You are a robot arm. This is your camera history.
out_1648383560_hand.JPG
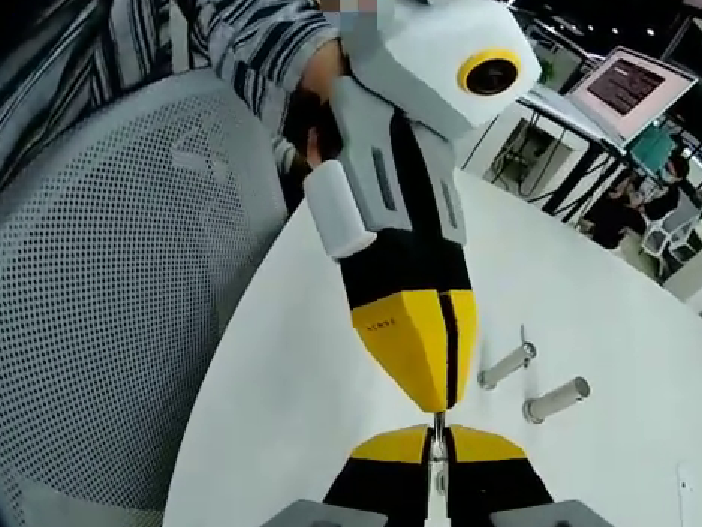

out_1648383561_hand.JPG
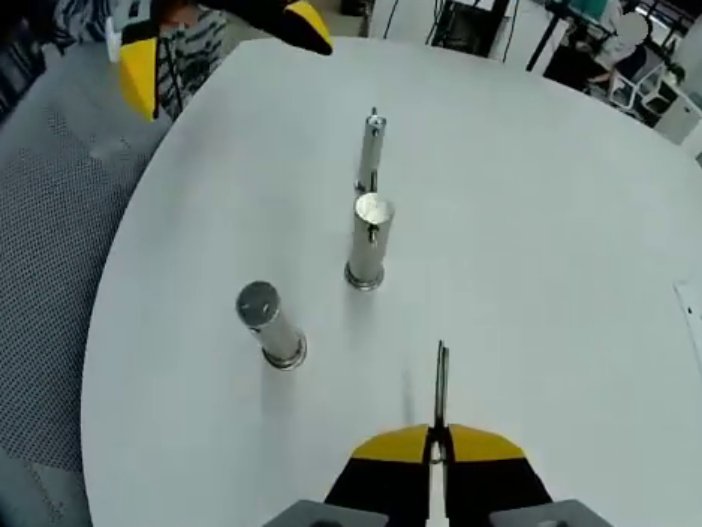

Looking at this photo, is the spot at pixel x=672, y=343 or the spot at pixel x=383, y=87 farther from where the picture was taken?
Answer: The spot at pixel x=383, y=87.
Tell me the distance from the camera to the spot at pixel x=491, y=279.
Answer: 20.8cm.
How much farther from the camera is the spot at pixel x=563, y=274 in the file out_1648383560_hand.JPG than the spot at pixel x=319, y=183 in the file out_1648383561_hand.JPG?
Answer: 13.4cm.
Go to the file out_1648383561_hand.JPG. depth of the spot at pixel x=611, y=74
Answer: 130.9cm.
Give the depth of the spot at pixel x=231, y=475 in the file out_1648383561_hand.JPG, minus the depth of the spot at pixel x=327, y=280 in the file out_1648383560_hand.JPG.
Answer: -14.0cm.
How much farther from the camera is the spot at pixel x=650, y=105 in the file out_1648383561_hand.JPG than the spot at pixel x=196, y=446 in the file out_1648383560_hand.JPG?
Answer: 157.7cm.
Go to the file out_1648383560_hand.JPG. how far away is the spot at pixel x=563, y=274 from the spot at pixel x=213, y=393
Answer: 44.6cm.
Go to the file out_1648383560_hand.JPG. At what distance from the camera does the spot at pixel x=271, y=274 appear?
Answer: 27.0cm.
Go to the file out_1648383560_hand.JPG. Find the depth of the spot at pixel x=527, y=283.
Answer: 34.4cm.
